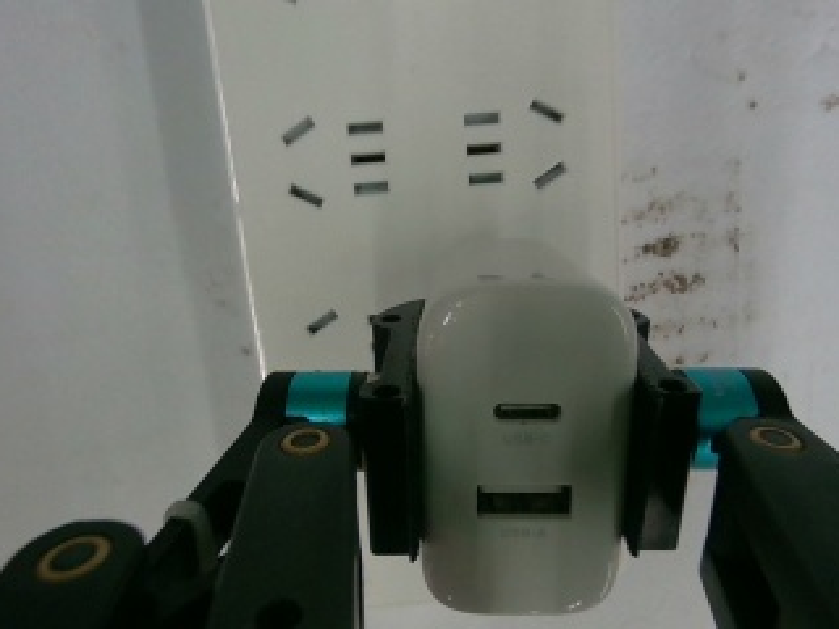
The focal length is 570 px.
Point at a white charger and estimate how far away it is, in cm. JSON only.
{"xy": [528, 336], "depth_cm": 7.9}
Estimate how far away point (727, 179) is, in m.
0.156
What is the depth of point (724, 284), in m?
0.161
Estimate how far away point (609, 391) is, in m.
0.081
